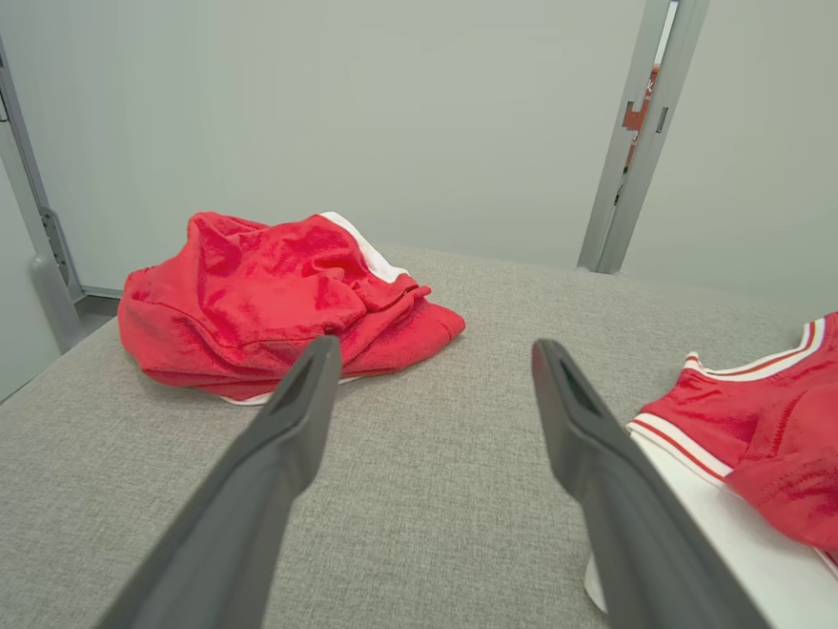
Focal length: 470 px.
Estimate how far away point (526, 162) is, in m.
0.709
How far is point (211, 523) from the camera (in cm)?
6.4
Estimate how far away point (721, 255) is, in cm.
74.0
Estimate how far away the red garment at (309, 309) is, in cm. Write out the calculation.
Physical size ≈ 20.8 cm
Edges: (120, 304), (455, 313)
Apparent size = √((455 - 120)² + (313 - 304)²) = 335 px
Distance from the camera = focal length · physical size / apparent size = 470 · 20.8 / 335 = 29.2 cm
